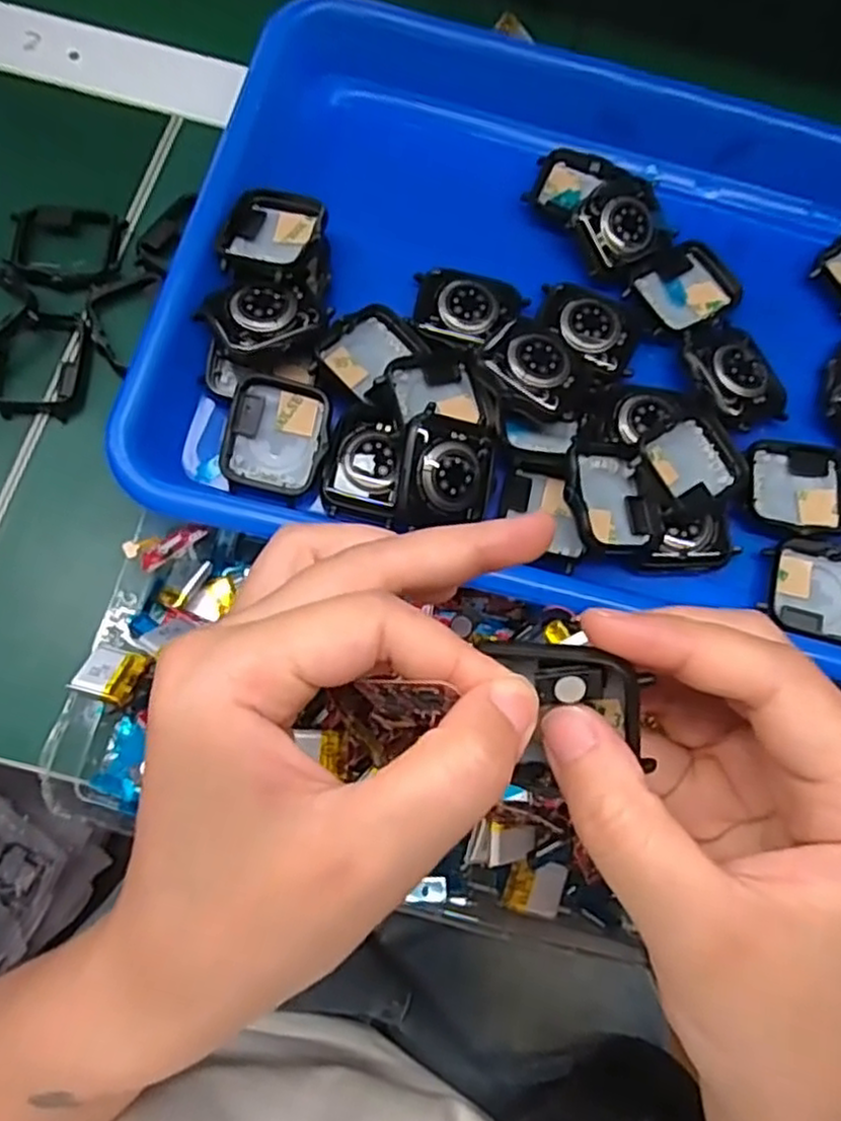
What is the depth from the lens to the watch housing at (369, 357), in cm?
28.5
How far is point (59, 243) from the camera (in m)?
0.30
